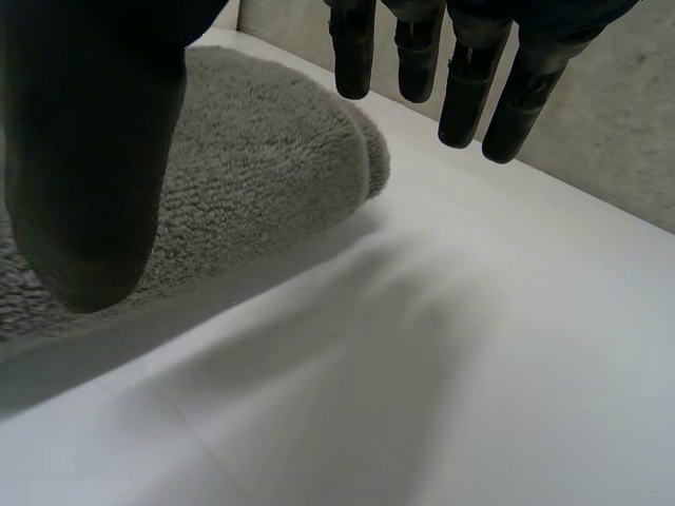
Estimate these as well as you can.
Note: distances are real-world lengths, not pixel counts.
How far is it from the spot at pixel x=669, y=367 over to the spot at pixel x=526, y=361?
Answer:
About 0.114m.
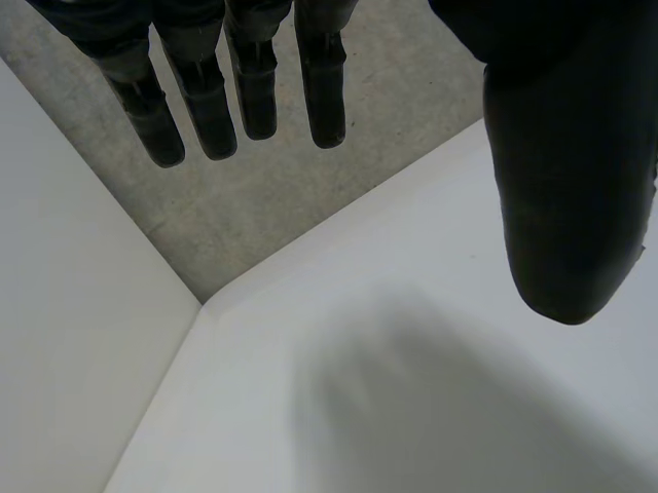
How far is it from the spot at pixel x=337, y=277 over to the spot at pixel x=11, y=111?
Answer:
About 0.452m.
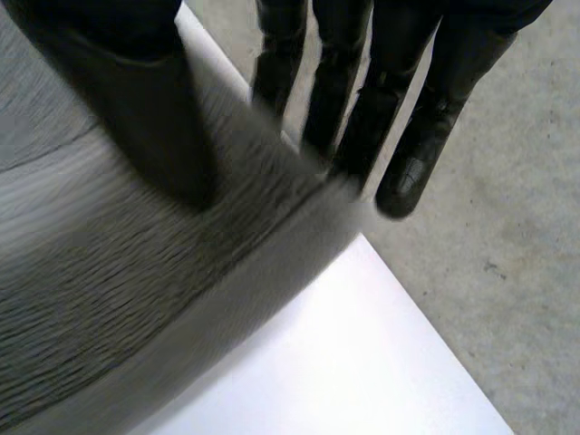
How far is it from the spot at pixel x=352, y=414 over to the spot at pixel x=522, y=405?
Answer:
About 0.324m.
